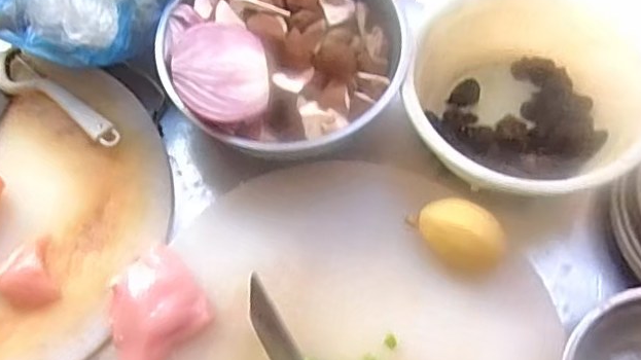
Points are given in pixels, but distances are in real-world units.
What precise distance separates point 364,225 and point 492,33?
236mm

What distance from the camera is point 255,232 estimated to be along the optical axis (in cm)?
54.3

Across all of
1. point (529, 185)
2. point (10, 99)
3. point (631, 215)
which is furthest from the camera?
point (10, 99)

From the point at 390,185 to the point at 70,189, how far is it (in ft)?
0.997

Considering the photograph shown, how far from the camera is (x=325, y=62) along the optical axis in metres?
0.590

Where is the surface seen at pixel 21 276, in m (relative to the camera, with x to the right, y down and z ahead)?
(-0.265, 0.085, 0.511)

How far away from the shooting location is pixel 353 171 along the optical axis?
22.88 inches

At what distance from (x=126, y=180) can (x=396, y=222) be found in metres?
0.261

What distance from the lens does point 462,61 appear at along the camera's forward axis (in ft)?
2.050

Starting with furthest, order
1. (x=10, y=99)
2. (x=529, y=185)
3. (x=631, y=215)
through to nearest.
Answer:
1. (x=10, y=99)
2. (x=631, y=215)
3. (x=529, y=185)

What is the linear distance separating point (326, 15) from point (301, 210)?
19.5cm

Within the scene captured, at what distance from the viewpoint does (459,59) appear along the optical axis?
62.0 cm

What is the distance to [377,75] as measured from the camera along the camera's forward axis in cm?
57.3

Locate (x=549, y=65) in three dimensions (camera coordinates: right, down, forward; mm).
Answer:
(231, -116, 609)

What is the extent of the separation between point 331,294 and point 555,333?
0.631 feet

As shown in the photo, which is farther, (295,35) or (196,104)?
(295,35)

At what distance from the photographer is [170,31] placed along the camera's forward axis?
1.796 ft

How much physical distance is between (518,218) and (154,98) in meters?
0.379

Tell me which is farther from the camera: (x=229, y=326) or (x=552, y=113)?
(x=552, y=113)

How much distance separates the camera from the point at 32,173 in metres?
0.562

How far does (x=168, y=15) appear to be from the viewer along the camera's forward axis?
56.0 cm

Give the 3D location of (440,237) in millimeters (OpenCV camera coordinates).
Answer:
(102, 49, 510)

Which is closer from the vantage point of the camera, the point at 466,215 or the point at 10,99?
the point at 466,215
